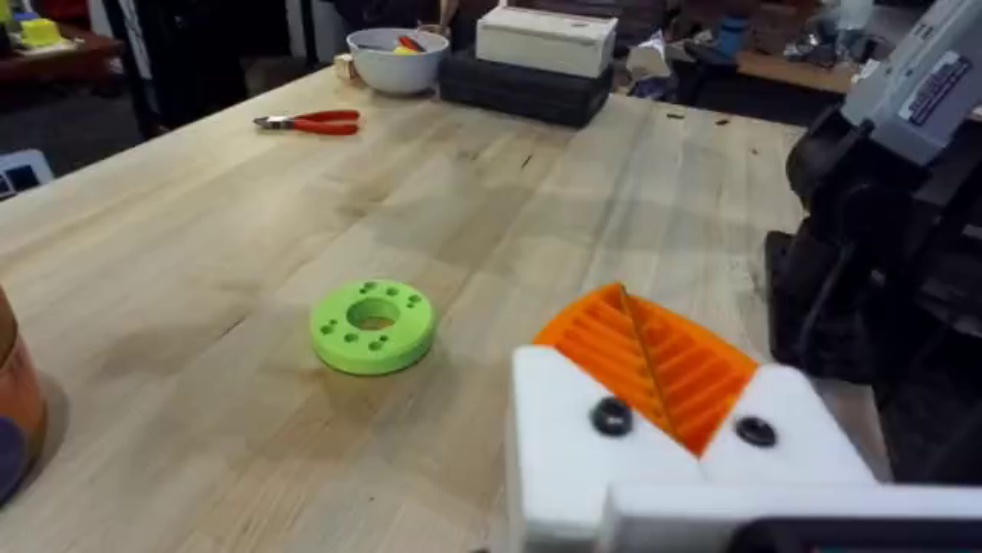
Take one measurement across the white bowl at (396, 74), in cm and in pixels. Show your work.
Real size: about 12.4 cm
Edge pixels: (353, 60), (439, 60)
Size in the image = 439 - 353 = 86 px
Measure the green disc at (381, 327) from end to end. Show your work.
Real size: about 8.6 cm
Edge pixels: (310, 327), (434, 327)
Size in the image = 434 - 310 = 124 px
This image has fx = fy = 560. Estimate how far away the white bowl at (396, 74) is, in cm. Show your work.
Depth = focal length * real size / size in the image = 560 * 12.4 / 86 = 80.7 cm
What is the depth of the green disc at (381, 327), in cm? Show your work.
Depth = focal length * real size / size in the image = 560 * 8.6 / 124 = 38.8 cm
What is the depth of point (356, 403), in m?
0.363
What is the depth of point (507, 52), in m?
0.809
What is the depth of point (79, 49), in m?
1.311
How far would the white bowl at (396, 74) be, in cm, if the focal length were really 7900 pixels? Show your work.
Depth = focal length * real size / size in the image = 7900 * 12.4 / 86 = 1139.1 cm
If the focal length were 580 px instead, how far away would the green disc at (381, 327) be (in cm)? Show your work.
Depth = focal length * real size / size in the image = 580 * 8.6 / 124 = 40.2 cm
